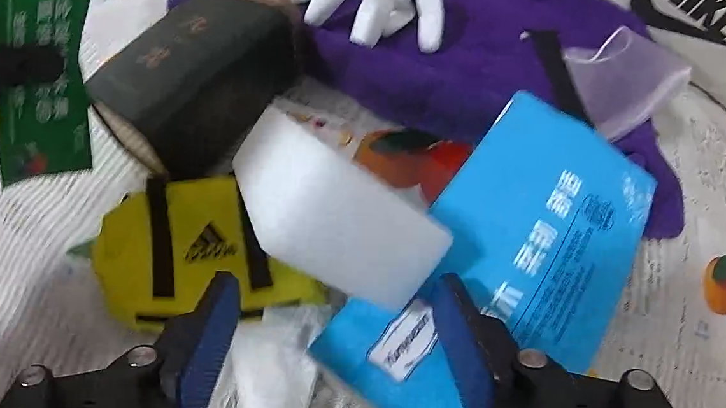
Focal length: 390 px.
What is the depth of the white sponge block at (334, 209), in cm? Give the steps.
Actual span ~ 3.2 cm
Opposite edges: (295, 267), (363, 169)
Apparent span = sqrt((363 - 295)**2 + (267 - 169)**2) = 119 px
Depth = focal length * actual span / apparent span = 390 * 3.2 / 119 = 10.5 cm
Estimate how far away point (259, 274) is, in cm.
17.1
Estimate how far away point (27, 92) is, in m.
0.134
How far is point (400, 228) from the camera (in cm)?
10.6
